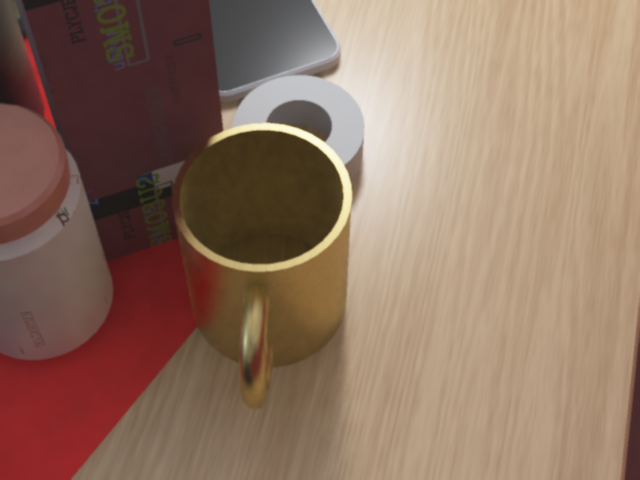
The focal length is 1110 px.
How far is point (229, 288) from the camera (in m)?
0.431
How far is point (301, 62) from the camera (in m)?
0.570
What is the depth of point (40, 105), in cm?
55.1
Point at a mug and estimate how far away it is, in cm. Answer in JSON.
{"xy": [261, 221], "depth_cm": 50.9}
